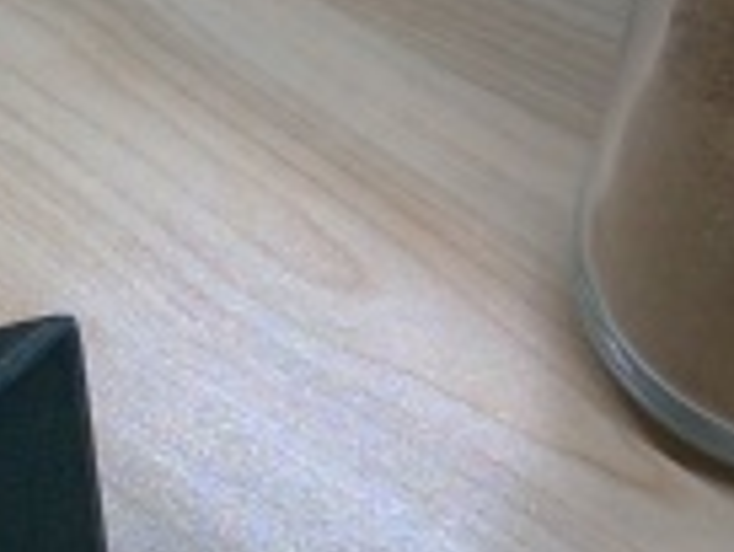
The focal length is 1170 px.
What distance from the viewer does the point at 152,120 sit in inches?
7.07

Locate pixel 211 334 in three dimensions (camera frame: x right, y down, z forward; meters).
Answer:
(-0.019, 0.007, 0.152)

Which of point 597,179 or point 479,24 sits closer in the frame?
point 597,179

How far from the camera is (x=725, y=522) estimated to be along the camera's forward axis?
0.136 metres

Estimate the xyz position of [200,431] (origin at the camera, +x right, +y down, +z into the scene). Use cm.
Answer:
(-1.9, 1.8, 14.2)

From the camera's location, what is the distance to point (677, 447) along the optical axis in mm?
144

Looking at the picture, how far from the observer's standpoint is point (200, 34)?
0.641 ft

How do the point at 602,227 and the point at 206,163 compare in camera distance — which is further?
the point at 206,163

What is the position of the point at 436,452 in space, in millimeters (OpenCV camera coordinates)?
(9, 21, 141)

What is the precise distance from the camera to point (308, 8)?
20.3cm

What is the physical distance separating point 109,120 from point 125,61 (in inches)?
0.55

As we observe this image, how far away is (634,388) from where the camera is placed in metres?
0.142

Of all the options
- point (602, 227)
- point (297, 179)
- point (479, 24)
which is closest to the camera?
point (602, 227)

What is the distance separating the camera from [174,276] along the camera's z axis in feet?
0.520

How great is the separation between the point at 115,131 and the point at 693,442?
0.311 feet

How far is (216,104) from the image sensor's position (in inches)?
7.22

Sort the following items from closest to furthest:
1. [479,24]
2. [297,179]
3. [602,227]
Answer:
[602,227]
[297,179]
[479,24]

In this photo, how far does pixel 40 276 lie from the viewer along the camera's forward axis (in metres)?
0.157

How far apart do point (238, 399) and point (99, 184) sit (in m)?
0.043

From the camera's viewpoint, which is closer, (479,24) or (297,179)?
(297,179)

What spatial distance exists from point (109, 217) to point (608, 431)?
7.3cm

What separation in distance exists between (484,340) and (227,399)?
34mm
